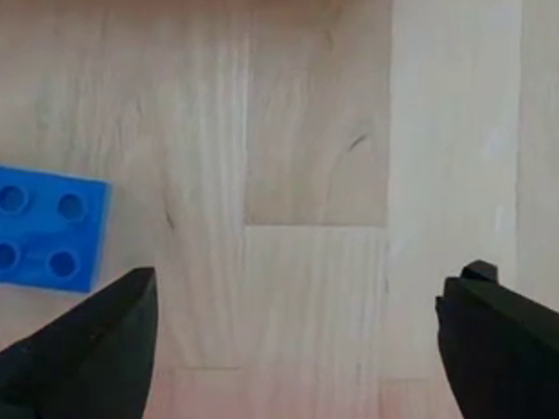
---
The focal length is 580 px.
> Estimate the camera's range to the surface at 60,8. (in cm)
17.2 cm or so.
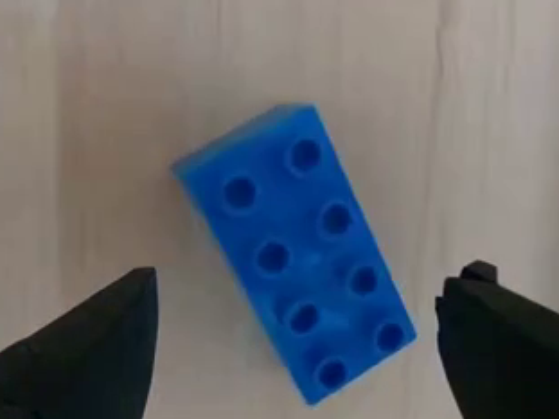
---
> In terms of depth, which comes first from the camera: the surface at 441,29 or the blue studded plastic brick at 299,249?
The blue studded plastic brick at 299,249 is closer to the camera.
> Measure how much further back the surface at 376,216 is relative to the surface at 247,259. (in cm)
Something like 3.2 cm.
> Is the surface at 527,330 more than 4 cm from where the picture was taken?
Yes
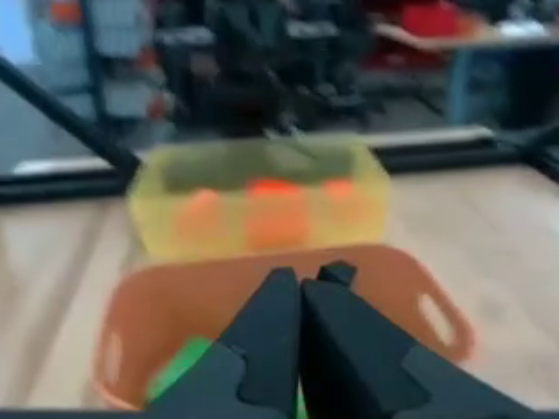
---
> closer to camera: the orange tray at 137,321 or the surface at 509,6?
The orange tray at 137,321 is closer to the camera.
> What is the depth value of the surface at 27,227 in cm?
About 65.2 cm.
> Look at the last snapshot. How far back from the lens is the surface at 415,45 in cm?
The camera is 242.5 cm from the surface at 415,45.
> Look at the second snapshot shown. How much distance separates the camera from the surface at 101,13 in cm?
12.1 cm, roughly.
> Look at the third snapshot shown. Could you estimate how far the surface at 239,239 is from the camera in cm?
56.2 cm.
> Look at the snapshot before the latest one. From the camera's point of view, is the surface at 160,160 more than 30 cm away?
No
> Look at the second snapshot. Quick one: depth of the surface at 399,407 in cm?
About 16.5 cm from the camera.
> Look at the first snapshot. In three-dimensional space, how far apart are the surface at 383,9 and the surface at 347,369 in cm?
It's about 11.8 cm.
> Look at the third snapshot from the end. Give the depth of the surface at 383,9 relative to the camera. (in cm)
Close to 19.3 cm.
